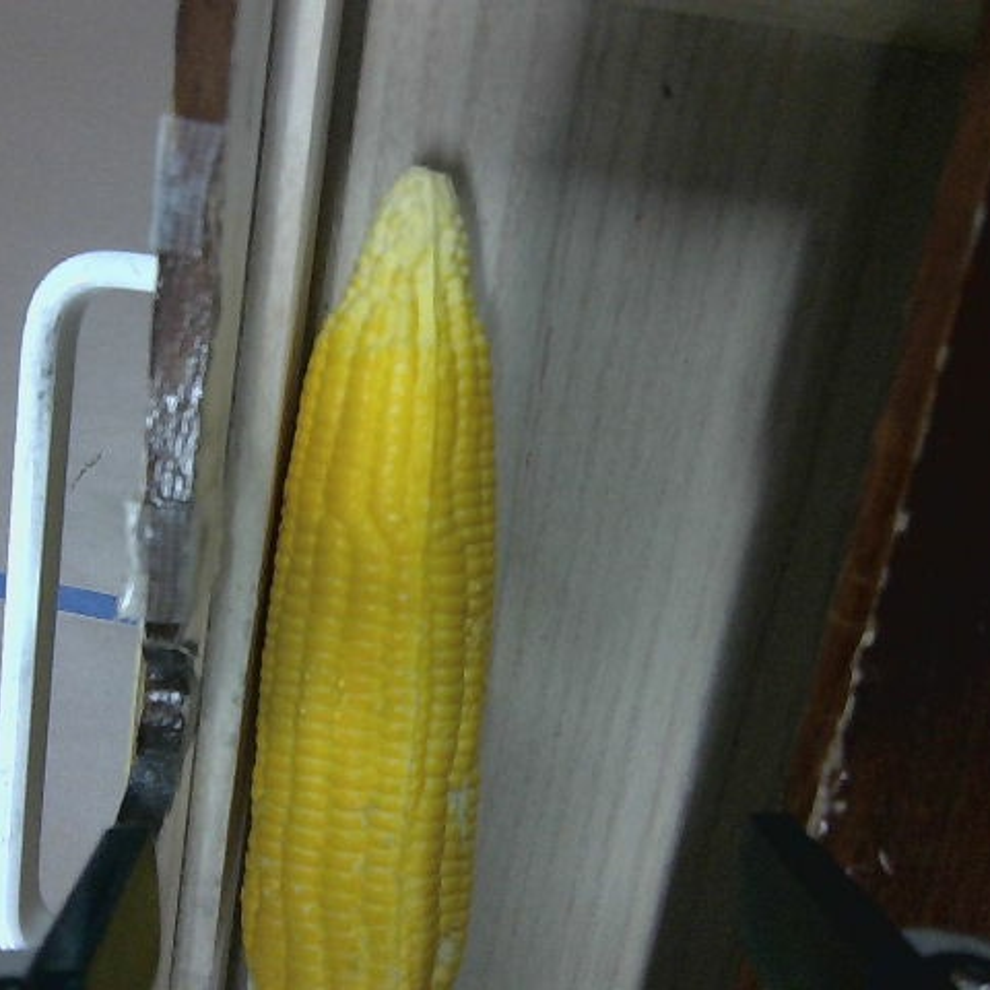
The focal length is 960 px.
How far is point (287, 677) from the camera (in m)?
0.165
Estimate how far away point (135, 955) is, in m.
0.133
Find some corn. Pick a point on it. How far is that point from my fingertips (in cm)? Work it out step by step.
Where the fingertips would meet: at (440, 841), depth: about 16.0 cm
Corn: at (382, 599), depth: about 16.1 cm
Ahead = object depth - fingertip depth = 16.1 - 16.0 = 0.1 cm
Right of the fingertips: about -1.0 cm
Down from the fingertips: about -4.1 cm
Straight-line distance = sqrt(ahead^2 + right^2 + down^2) = sqrt(0.1^2 + (-1.0)^2 + (-4.1)^2) = 4.2 cm
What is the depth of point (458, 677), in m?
0.167
